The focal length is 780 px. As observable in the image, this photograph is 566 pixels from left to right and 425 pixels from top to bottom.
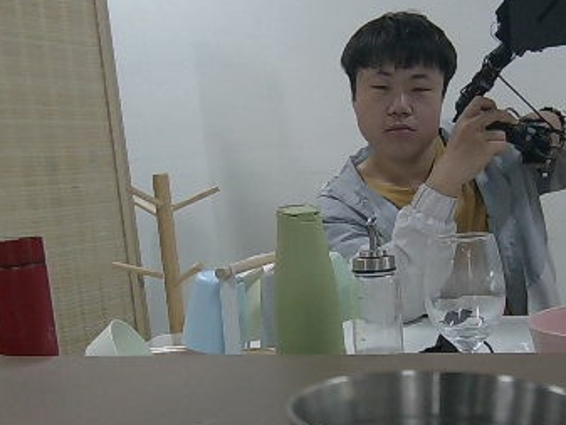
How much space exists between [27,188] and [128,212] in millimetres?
308

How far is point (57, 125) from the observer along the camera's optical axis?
1923 mm

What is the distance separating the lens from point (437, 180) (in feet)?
3.916

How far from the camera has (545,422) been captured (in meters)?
0.172

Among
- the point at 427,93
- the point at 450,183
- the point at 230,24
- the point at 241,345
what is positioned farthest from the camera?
the point at 230,24

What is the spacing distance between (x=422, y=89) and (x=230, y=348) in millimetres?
652

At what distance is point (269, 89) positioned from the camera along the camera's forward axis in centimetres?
275.6

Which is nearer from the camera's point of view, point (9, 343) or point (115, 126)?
point (9, 343)

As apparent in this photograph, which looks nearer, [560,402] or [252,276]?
[560,402]

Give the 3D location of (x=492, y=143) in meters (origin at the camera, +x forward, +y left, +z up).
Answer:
(1.177, -0.319, 0.106)

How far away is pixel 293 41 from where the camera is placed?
2711 mm

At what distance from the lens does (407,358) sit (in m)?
0.645

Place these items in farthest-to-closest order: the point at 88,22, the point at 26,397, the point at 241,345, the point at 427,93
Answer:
the point at 88,22
the point at 427,93
the point at 241,345
the point at 26,397

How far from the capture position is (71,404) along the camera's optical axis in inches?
24.41

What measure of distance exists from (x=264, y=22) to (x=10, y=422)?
2.308 m

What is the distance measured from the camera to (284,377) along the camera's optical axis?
24.74 inches

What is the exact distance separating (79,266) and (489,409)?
186.1 centimetres

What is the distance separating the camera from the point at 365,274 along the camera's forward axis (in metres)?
0.900

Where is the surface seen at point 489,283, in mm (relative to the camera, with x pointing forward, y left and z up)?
(703, -190, -64)

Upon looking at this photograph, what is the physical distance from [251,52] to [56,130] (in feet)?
3.346

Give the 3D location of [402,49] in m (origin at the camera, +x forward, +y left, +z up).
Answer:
(1.302, -0.197, 0.269)

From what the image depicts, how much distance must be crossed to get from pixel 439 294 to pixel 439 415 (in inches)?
21.69
